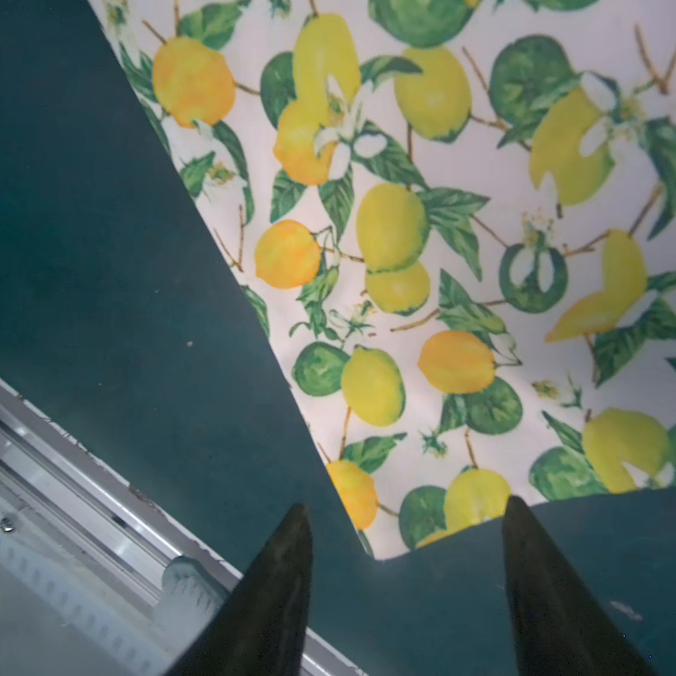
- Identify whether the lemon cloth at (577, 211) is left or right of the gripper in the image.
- Looks like right.
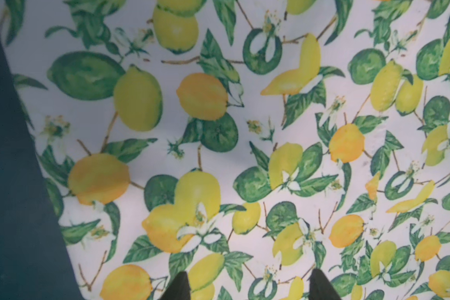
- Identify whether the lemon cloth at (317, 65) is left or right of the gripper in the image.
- Looks like right.
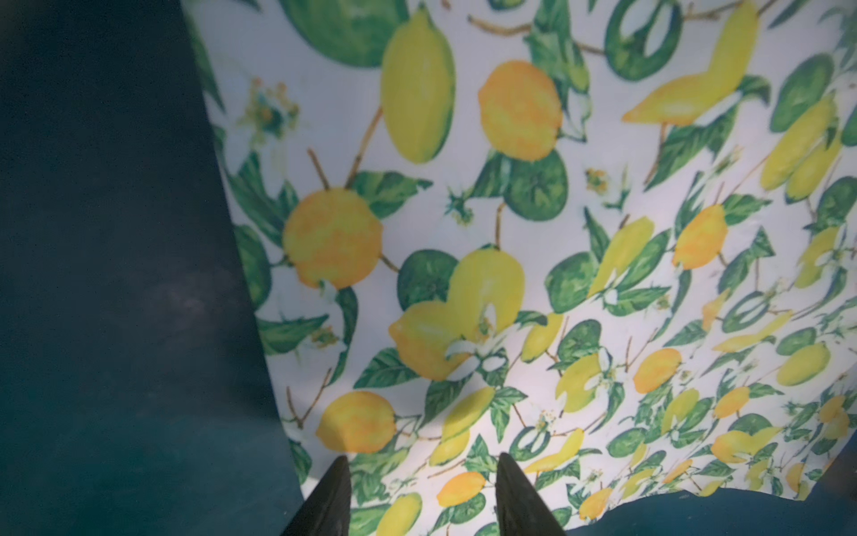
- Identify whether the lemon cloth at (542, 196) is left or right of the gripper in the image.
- Looks like right.
